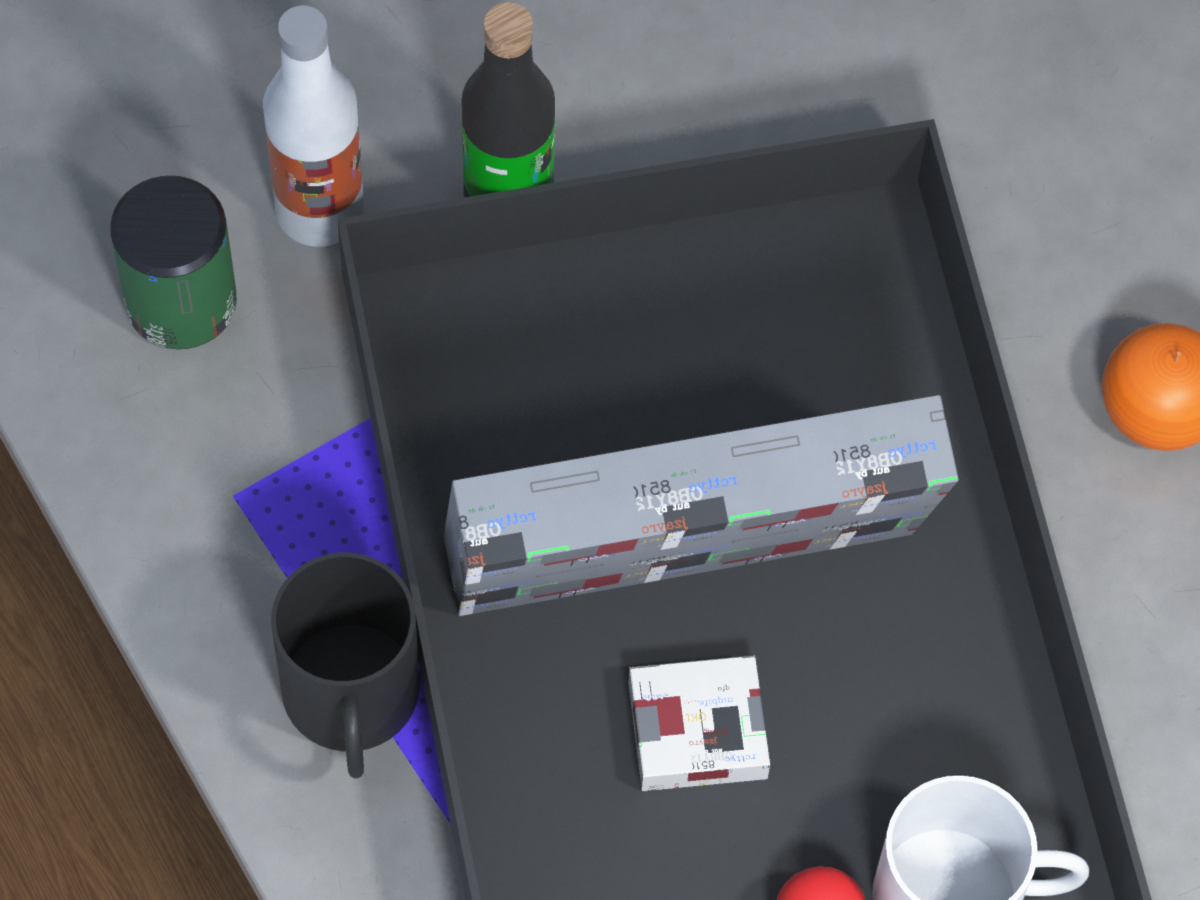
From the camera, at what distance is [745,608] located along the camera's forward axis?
93.66 inches

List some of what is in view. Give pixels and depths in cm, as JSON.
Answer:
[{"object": "mug", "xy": [346, 642], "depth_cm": 236.1}, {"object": "box", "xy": [696, 505], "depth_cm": 221.1}]

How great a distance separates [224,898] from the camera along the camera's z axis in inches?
121.51

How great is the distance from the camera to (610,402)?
243.9 centimetres

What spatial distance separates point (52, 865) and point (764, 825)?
96.5 cm

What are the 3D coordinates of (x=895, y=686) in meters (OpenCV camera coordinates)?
(0.188, 0.150, 2.358)

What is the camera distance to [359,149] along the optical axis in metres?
2.423

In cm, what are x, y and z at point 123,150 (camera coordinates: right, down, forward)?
(-32.3, -20.3, 251.5)

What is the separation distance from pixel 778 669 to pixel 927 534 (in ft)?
0.449

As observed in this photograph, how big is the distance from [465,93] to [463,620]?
1.106 ft

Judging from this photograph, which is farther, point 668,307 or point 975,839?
point 668,307

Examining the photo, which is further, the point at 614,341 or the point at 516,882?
the point at 614,341

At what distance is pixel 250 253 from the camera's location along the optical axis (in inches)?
97.79

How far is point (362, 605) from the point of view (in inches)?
91.93

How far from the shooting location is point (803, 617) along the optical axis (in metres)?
2.377

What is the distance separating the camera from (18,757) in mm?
3135

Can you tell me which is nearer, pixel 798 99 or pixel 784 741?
pixel 784 741

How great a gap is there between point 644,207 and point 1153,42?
1.268 feet
